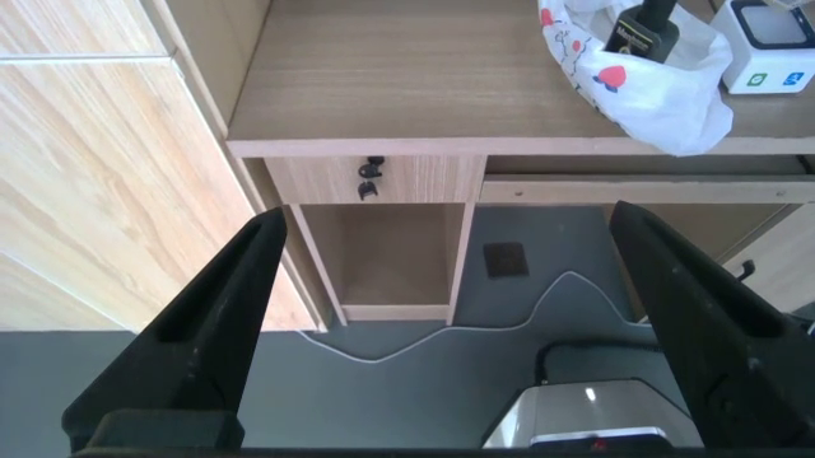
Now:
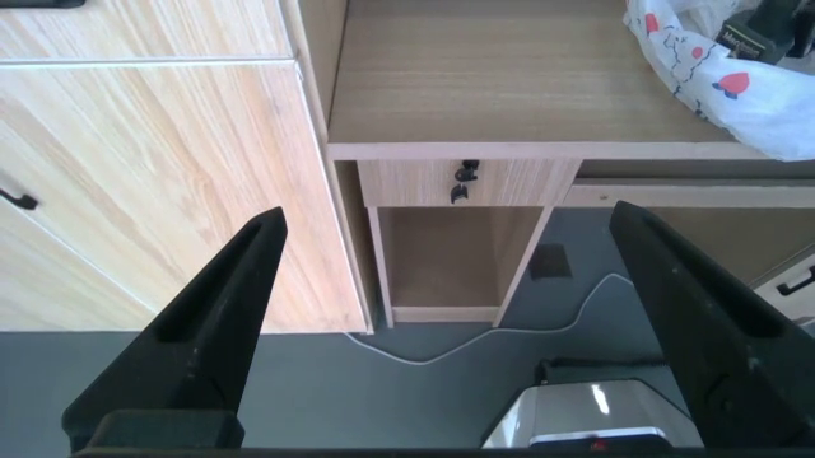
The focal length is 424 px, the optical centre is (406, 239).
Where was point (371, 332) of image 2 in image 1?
[324, 330]
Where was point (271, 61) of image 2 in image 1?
[148, 59]
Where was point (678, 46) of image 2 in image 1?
[565, 40]
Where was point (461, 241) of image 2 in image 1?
[414, 239]
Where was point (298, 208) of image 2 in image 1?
[214, 205]
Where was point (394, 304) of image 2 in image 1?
[343, 303]
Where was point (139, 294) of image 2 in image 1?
[78, 293]
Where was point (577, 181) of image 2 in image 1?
[489, 177]
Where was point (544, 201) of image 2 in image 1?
[460, 198]
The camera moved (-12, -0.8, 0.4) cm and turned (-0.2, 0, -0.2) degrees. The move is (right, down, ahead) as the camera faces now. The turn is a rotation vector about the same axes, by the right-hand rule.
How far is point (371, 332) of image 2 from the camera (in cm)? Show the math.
Same point in image 1: (324, 330)
Lens distortion: small
Corrected for the turn = (324, 330) rotated by (0.2, 0, 0.2) degrees = (324, 328)
Disparity in x = 324 - 371 = -47 px
Pixels from centre = 324 - 406 = -82 px
Depth = (focal length * move right - pixels from centre * move ahead) / disparity = (424 * (-12) - (-82) * 0.4) / (-47) = (-5088 - (-32.8)) / (-47) = -5055.2 / (-47) = 107.6 cm
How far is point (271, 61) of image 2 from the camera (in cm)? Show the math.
Same point in image 1: (148, 59)
Lens distortion: small
Corrected for the turn = (148, 59) rotated by (0.2, 0, 0.2) degrees = (148, 56)
Disparity in x = 148 - 271 = -123 px
Pixels from centre = 148 - 406 = -258 px
Depth = (focal length * move right - pixels from centre * move ahead) / disparity = (424 * (-12) - (-258) * 0.4) / (-123) = (-5088 - (-103.2)) / (-123) = -4984.8 / (-123) = 40.5 cm
